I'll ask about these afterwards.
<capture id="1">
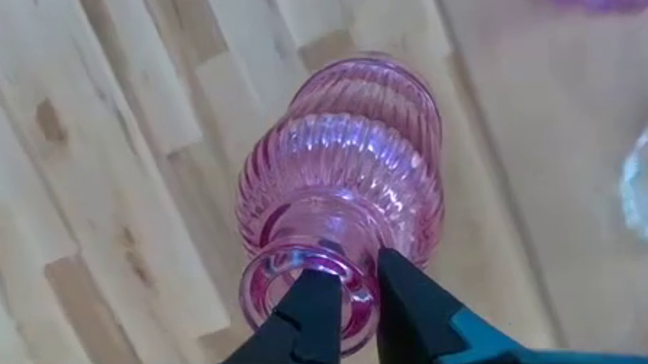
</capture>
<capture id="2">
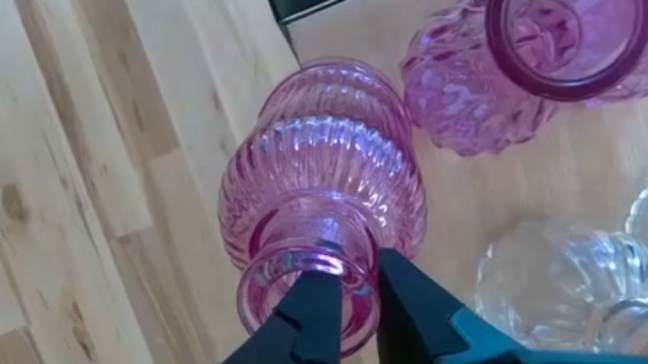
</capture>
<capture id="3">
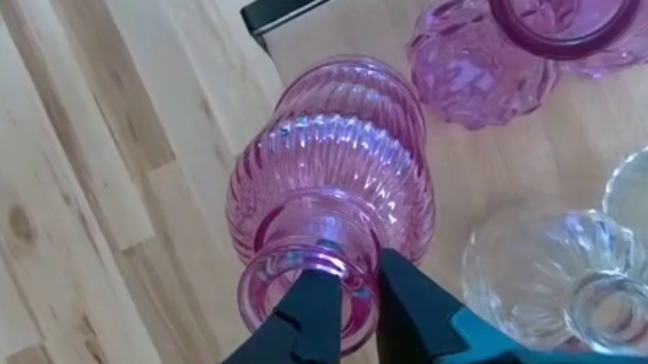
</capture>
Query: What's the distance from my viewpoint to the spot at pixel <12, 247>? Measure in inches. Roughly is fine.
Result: 16
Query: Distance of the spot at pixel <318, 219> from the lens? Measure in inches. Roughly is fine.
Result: 4
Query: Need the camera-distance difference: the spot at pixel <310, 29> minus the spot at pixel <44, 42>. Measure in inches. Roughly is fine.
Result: -6
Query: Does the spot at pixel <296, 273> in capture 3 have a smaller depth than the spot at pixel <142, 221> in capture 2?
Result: Yes.
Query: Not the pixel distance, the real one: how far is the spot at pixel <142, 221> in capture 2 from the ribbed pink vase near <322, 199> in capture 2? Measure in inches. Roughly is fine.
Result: 12
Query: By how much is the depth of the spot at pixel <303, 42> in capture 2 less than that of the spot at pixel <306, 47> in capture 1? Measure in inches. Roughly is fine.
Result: 4
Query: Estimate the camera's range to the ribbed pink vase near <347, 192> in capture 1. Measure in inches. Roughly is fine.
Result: 5
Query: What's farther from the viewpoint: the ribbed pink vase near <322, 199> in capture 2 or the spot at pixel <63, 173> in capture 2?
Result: spot at pixel <63, 173> in capture 2
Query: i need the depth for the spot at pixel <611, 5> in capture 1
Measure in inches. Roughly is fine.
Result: 7
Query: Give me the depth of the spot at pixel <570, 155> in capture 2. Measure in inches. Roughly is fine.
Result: 9
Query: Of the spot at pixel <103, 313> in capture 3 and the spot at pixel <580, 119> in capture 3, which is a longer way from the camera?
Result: spot at pixel <103, 313> in capture 3
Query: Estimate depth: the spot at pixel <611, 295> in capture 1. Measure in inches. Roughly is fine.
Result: 8
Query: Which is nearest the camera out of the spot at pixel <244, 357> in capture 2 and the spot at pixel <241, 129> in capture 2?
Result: spot at pixel <244, 357> in capture 2
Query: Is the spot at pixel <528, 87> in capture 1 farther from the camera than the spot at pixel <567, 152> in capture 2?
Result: No.
